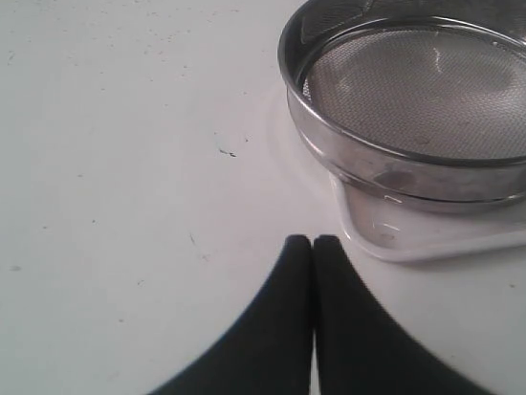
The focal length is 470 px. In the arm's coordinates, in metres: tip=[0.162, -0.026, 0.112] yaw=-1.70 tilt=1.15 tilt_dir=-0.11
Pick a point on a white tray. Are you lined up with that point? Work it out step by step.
White tray: at (394, 232)
Spot straight below the gripper: below the picture
Gap right in the picture: about 0.046 m
Gap up in the picture: about 0.094 m
Picture right, in the arm's axes = (cos(yaw), sin(yaw)) = (cos(-1.70), sin(-1.70)) = (-0.129, -0.992)
Picture up, in the arm's axes = (-sin(yaw), cos(yaw)) = (0.992, -0.129)
Move = gap right * picture right + gap up * picture up = 0.046 * (-0.129, -0.992) + 0.094 * (0.992, -0.129) = (0.087, -0.058) m
New position = tip + move = (0.162, -0.026) + (0.087, -0.058) = (0.249, -0.084) m
Length of the move = sqrt(0.087^2 + (-0.058)^2) = 0.105 m
Lined up (within 0.02 m)? 0.105 >= 0.02, so no
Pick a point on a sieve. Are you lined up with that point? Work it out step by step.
Sieve: at (447, 91)
Spot straight below the gripper: below the picture
Gap right in the picture: about 0.099 m
Gap up in the picture: about 0.209 m
Picture right, in the arm's axes = (cos(yaw), sin(yaw)) = (cos(-1.70), sin(-1.70)) = (-0.129, -0.992)
Picture up, in the arm's axes = (-sin(yaw), cos(yaw)) = (0.992, -0.129)
Move = gap right * picture right + gap up * picture up = 0.099 * (-0.129, -0.992) + 0.209 * (0.992, -0.129) = (0.195, -0.125) m
New position = tip + move = (0.162, -0.026) + (0.195, -0.125) = (0.357, -0.151) m
Length of the move = sqrt(0.195^2 + (-0.125)^2) = 0.232 m
Lined up (within 0.02 m)? 0.232 >= 0.02, so no
